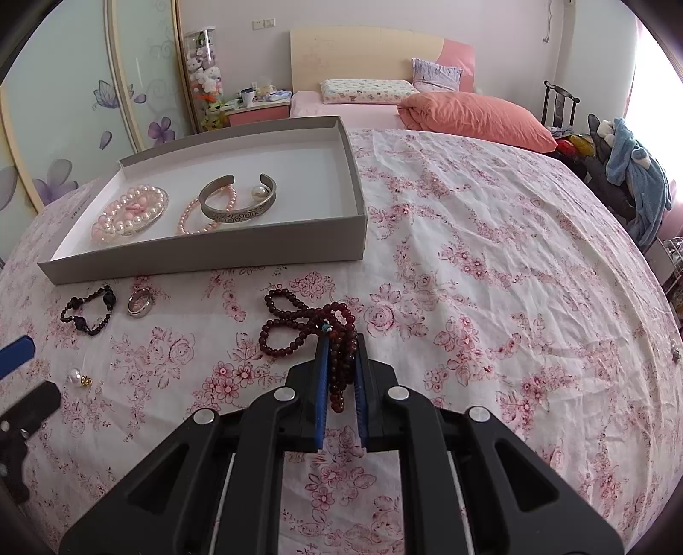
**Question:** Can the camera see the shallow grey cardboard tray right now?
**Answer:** yep

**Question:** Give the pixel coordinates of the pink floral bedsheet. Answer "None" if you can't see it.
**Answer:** 491,265

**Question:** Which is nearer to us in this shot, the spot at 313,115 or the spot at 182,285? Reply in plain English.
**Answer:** Between the spot at 313,115 and the spot at 182,285, the one more in the foreground is the spot at 182,285.

